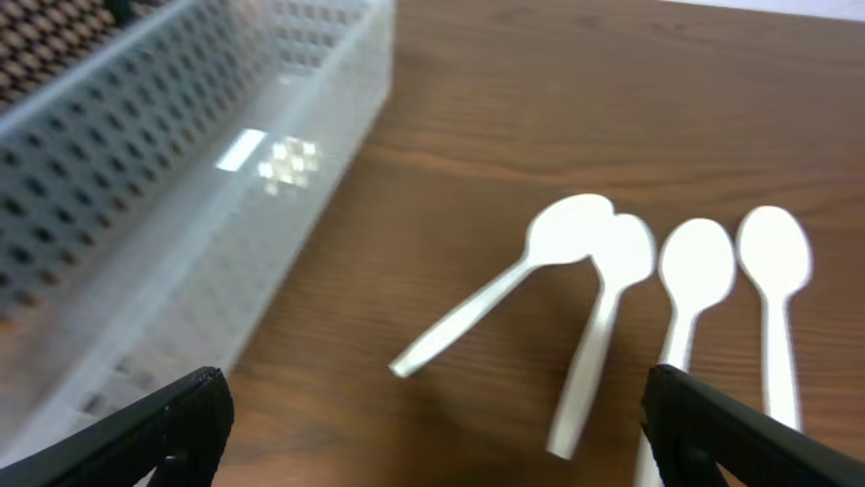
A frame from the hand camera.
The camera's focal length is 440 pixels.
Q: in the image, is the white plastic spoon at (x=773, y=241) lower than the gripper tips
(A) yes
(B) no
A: B
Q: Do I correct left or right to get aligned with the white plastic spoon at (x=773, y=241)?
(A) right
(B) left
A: A
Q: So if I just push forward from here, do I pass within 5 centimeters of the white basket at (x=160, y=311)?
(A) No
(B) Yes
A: A
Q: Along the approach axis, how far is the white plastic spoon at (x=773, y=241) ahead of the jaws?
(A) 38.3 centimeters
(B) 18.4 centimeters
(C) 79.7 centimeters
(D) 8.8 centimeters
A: B
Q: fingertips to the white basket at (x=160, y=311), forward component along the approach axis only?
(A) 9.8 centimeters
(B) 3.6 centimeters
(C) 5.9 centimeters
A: C
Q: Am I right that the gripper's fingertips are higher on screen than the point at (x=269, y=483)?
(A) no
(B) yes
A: B
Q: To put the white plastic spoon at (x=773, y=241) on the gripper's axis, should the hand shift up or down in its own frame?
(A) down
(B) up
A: A
